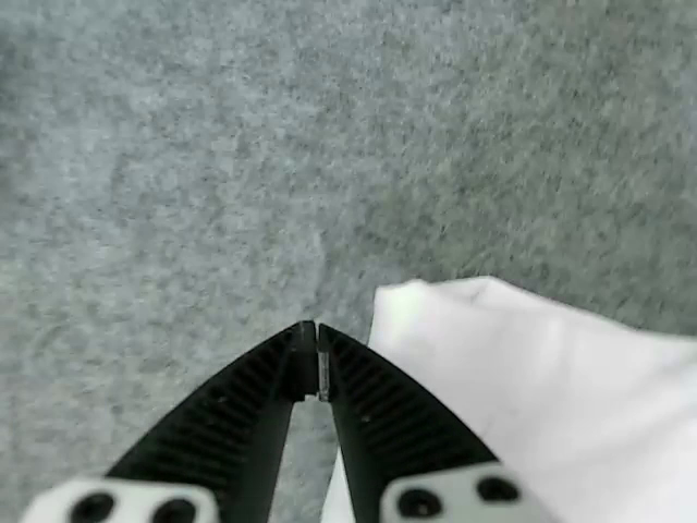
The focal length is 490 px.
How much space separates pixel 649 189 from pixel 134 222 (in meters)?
0.162

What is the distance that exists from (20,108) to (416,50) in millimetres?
116

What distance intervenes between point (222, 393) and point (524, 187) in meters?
0.111

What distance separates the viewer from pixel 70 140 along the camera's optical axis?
145 mm

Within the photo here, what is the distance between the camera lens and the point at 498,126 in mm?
152

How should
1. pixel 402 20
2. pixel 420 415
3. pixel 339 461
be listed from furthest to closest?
pixel 339 461 → pixel 402 20 → pixel 420 415

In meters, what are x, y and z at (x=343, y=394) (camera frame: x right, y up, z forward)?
(0.002, -0.029, 0.103)

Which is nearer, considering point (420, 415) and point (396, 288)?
point (420, 415)

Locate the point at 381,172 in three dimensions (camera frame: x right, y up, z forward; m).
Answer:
(0.015, 0.025, 0.153)

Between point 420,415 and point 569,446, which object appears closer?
point 420,415

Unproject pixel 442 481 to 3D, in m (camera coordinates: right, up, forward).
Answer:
(0.016, -0.034, 0.075)

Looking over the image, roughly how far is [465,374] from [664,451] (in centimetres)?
7.9

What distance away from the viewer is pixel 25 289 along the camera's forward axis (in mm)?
154

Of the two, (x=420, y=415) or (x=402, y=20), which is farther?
(x=402, y=20)

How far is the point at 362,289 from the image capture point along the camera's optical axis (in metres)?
0.161

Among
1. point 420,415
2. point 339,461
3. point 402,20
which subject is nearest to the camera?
point 420,415

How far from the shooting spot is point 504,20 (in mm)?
145

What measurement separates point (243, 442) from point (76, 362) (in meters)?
0.097

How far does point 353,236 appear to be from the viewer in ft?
0.514

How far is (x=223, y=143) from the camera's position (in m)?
0.148

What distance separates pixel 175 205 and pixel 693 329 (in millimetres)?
178

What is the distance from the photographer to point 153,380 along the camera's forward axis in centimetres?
16.3

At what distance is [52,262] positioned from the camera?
0.152m
